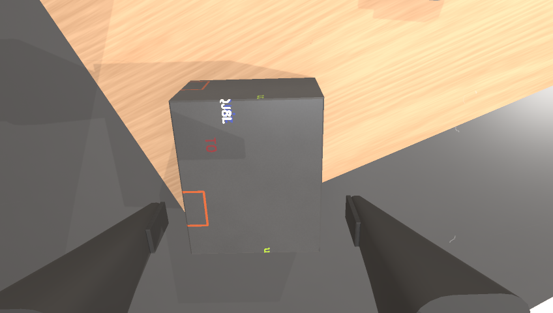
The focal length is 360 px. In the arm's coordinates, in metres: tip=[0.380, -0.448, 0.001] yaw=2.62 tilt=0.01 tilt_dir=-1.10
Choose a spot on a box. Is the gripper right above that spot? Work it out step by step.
Box: at (250, 163)
Going straight down, the gripper lands at: (260, 163)
Gap right in the image ≈ -0.006 m
Gap up in the image ≈ 0.000 m
Image right, in the arm's axes = (cos(yaw), sin(yaw)) = (cos(2.62), sin(2.62)) = (-0.867, 0.498)
Image up, in the arm's axes = (-sin(yaw), cos(yaw)) = (-0.498, -0.867)
Move = gap right × image right + gap up × image up = -0.006 × (-0.867, 0.498) + 0.000 × (-0.498, -0.867) = (0.005, -0.003) m
Goal = tip + move = (0.380, -0.448) + (0.005, -0.003) = (0.385, -0.451) m
Length of the move = √(0.005² + (-0.003)²) = 0.006 m
Lined up (within 0.02 m)? 0.006 < 0.02, so yes
